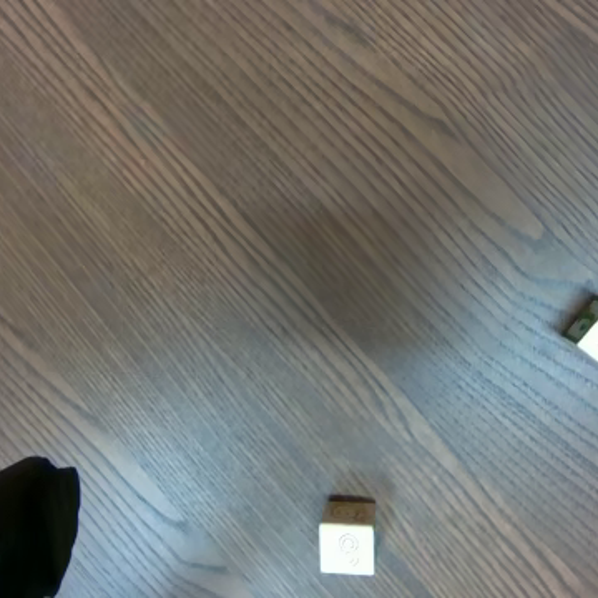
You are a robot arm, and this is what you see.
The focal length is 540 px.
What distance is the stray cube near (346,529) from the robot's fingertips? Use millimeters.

227

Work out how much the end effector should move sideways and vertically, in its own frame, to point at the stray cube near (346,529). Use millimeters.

right 13 / down 175

